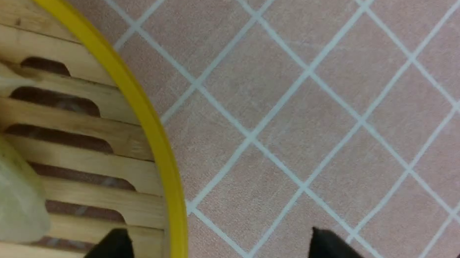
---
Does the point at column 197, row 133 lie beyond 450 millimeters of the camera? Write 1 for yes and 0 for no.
0
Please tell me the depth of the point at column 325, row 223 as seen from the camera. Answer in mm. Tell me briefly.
Maybe 230 millimeters.
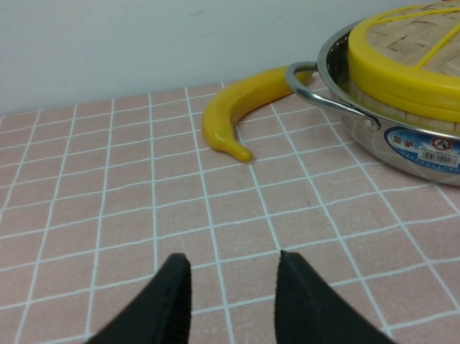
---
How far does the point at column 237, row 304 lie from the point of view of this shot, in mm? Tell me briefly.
It's 281 millimeters away.
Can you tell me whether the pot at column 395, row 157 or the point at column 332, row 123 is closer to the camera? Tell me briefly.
The pot at column 395, row 157 is nearer the lens.
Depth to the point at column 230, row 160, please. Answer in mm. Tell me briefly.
Somewhere near 407 millimeters.
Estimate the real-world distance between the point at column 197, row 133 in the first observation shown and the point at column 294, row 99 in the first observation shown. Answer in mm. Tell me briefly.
I get 52 millimeters.
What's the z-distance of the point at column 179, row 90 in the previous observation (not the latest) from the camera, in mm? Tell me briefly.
208 millimeters, roughly.
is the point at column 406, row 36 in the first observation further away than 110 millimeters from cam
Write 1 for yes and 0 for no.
1
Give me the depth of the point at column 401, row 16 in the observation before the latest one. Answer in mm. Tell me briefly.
Close to 239 millimeters.
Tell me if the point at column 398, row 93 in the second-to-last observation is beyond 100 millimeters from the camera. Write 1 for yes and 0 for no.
1
